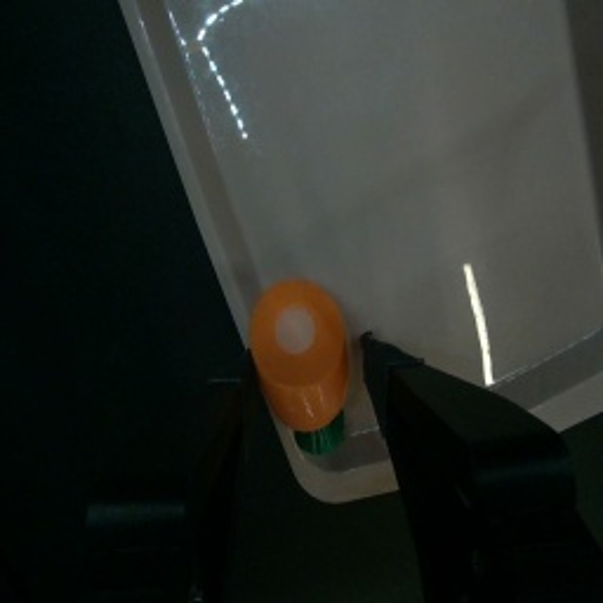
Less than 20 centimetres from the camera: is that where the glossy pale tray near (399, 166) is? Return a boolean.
true

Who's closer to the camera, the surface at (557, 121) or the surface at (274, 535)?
the surface at (557, 121)

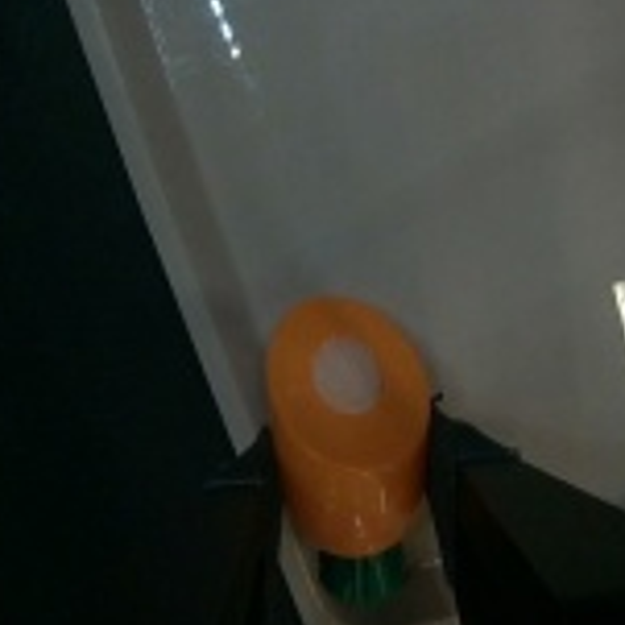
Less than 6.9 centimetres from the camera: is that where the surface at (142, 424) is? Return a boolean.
false

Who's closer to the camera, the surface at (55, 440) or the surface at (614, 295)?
the surface at (614, 295)

